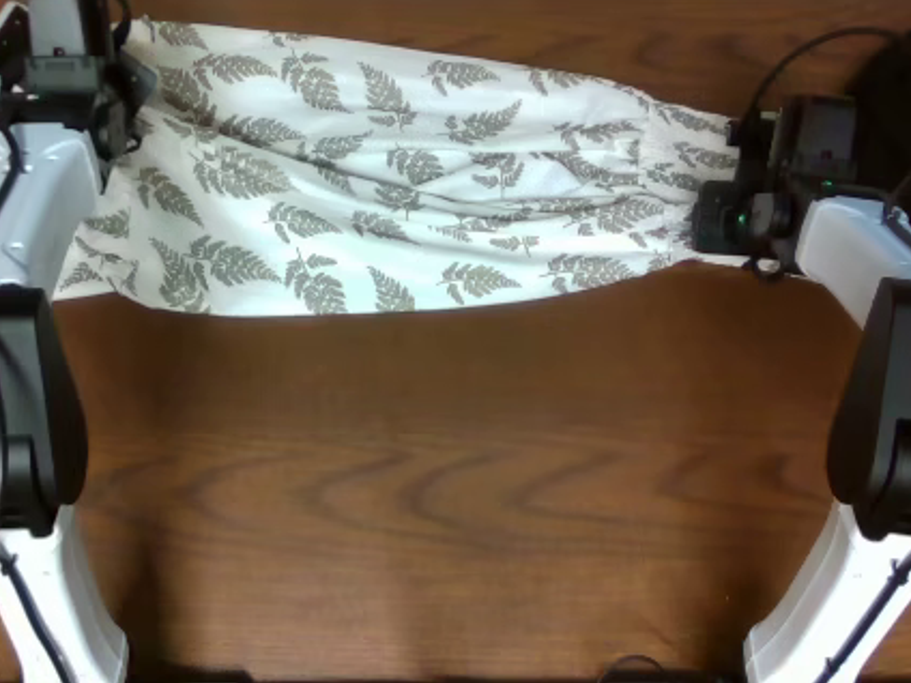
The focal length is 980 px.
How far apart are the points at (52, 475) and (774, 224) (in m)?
0.540
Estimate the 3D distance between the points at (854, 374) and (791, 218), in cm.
20.9
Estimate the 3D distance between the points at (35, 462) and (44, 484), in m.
0.013
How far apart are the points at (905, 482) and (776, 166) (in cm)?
35.9
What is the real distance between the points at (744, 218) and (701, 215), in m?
0.052
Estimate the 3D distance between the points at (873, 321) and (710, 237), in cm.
36.8
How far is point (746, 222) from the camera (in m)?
0.841
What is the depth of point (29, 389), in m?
0.503
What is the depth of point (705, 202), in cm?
89.2
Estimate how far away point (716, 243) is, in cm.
89.6
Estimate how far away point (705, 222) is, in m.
0.894
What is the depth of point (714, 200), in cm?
89.2
